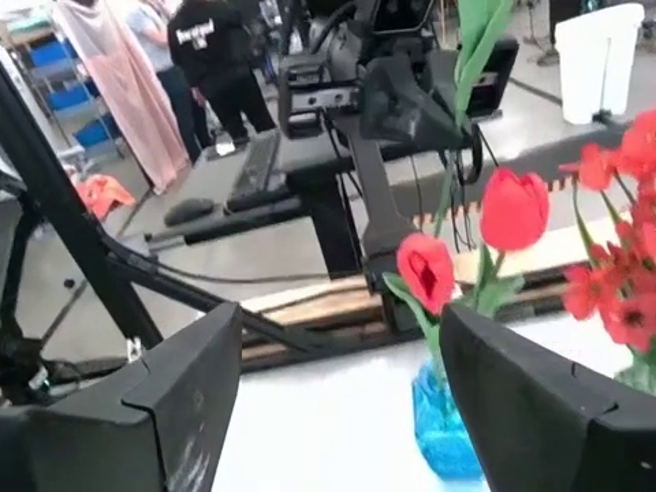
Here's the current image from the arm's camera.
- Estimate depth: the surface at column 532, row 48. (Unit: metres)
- 5.119 m.
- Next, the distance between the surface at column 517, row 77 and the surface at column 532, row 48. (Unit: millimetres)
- 962 mm.
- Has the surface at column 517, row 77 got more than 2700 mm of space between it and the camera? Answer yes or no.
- Yes.
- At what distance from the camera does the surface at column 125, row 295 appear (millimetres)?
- 554 mm.
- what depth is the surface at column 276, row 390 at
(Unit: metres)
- 0.602 m.
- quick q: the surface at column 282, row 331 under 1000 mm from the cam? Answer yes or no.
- Yes.
